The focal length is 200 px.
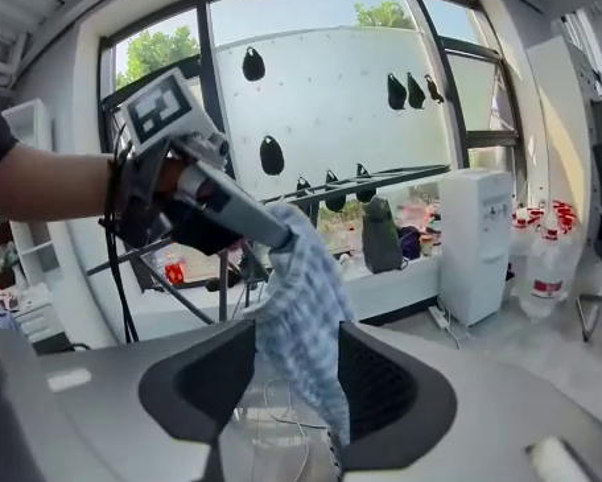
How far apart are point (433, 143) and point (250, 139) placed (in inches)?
52.00

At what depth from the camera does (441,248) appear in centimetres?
104.5

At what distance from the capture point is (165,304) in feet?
3.711

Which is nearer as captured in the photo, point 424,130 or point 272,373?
point 272,373

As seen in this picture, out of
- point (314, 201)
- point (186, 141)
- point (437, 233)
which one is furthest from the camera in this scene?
point (437, 233)

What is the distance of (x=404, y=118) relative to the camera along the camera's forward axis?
116.4cm

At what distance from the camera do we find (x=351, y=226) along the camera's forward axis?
4.131 ft

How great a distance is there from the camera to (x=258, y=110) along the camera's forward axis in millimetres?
1108

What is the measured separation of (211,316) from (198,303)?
0.412 feet

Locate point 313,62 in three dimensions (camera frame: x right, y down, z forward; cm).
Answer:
(8.8, -117.2, 103.0)

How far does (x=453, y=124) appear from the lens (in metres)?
1.130

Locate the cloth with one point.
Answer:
[301, 320]

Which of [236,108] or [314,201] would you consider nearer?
[314,201]

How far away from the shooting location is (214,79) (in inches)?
37.05

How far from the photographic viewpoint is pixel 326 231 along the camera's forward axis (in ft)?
4.442

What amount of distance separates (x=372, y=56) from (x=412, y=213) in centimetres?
119.2

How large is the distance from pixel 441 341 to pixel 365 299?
0.500m

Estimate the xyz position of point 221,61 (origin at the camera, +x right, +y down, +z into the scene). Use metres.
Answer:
(-0.538, -1.198, 0.985)
